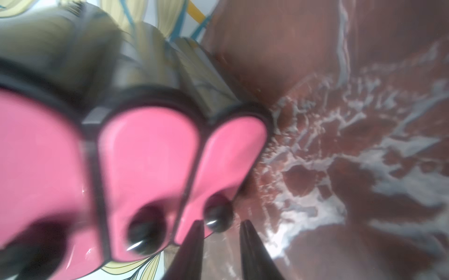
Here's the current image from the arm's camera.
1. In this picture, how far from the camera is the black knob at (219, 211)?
0.139 m
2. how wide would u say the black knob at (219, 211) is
0.027 m
